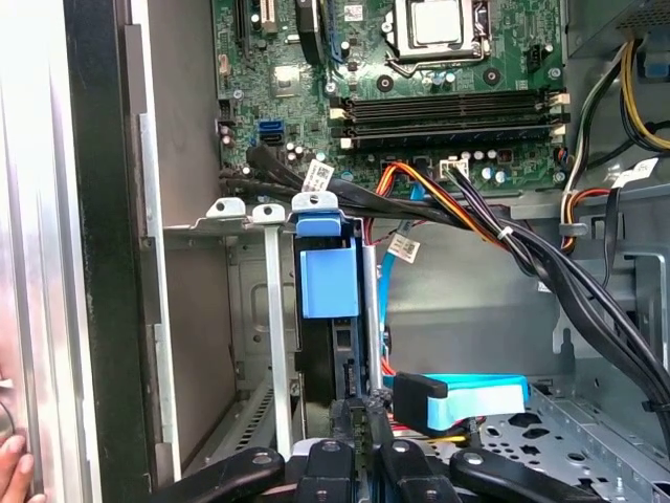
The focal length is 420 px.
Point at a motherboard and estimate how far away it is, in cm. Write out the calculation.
Position in the image: (359, 86)
Endpoints: (218, 97), (568, 97)
Span in the image = 568 - 218 = 350 px
Real span ≈ 24.4 cm
Distance = focal length * real span / span in the image = 420 * 24.4 / 350 = 29.3 cm
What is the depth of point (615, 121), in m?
0.297
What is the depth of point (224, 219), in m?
0.165
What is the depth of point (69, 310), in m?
0.329
